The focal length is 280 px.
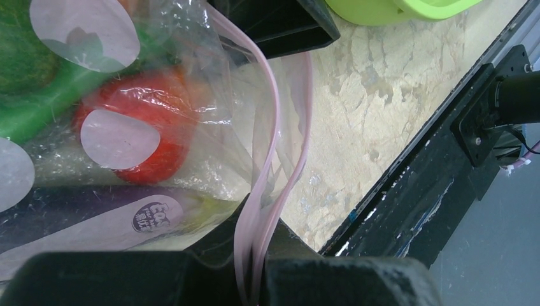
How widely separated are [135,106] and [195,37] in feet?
0.14

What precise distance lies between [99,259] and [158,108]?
99mm

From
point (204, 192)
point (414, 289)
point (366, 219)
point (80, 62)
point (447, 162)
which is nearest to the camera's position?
point (414, 289)

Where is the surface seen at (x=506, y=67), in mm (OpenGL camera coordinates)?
(318, 118, -371)

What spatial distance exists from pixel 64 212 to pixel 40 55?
0.06 metres

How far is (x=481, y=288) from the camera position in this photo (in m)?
0.36

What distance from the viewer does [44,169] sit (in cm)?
9.7

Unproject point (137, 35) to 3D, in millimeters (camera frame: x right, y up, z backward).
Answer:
(-54, 47, -107)

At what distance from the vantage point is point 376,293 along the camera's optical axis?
0.03 meters

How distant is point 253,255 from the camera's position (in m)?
0.08

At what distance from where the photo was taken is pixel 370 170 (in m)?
0.27

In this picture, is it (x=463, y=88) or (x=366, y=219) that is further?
(x=463, y=88)

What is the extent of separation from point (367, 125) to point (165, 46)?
207mm

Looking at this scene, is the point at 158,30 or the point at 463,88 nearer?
the point at 158,30

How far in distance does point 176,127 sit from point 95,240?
0.06 metres

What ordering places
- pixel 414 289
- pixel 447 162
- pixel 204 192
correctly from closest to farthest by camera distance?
pixel 414 289, pixel 204 192, pixel 447 162

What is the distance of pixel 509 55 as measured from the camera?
0.38 meters

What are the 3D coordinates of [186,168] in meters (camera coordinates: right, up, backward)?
(-0.045, -0.007, -0.141)

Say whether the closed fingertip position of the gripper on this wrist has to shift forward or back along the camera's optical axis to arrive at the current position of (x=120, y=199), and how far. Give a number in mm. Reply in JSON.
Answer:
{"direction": "back", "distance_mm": 34}

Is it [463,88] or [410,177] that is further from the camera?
[463,88]

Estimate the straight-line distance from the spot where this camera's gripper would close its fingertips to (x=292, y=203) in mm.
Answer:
89

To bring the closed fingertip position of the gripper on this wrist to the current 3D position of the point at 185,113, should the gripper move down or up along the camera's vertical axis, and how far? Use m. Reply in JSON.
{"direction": "up", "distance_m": 0.044}

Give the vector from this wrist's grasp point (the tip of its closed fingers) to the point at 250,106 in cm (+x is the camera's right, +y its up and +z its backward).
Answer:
(-0.8, 5.7, -3.9)

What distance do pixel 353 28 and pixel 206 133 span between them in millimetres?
191

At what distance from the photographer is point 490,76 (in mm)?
360

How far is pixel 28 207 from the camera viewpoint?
0.10 metres

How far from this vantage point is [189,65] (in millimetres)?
129
